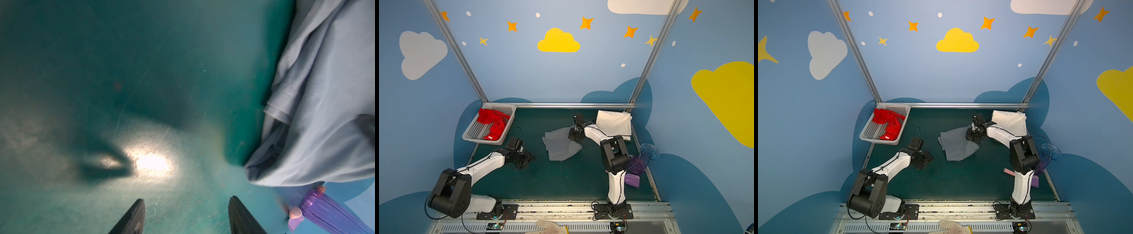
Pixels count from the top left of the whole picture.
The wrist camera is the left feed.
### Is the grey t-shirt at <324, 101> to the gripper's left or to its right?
Right.

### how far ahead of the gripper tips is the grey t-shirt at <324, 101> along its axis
6.4 centimetres.

